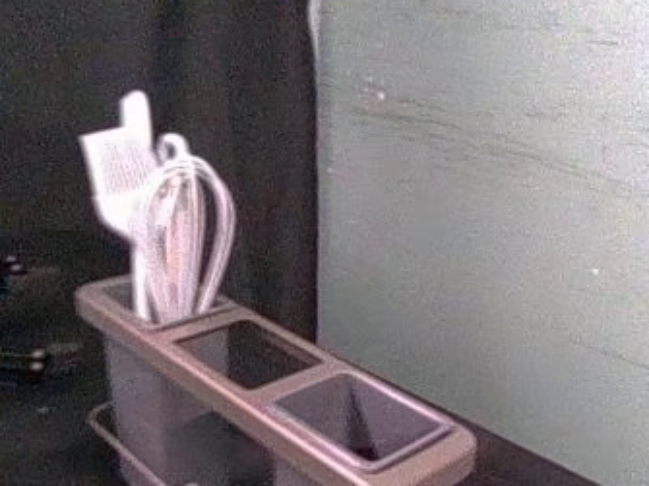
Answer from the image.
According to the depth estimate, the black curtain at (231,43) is 99.7 cm from the camera.
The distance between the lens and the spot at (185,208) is 39.4 cm.
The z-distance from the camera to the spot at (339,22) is 99.4 cm.
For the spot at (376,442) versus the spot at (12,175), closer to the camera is the spot at (376,442).
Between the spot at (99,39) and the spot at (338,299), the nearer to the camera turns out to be the spot at (99,39).
